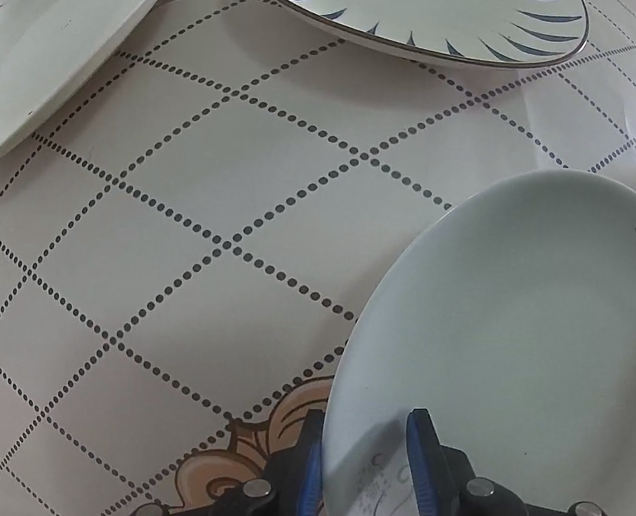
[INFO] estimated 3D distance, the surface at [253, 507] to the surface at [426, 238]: 0.084 meters.
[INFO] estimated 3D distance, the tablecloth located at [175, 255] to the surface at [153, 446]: 0.077 meters.
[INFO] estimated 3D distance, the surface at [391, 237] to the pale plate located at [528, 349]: 0.069 meters.
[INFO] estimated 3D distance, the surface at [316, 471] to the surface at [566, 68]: 0.223 meters.
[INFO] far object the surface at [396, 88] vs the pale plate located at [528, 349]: The surface at [396, 88].
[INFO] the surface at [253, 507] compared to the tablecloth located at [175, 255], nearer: The surface at [253, 507].
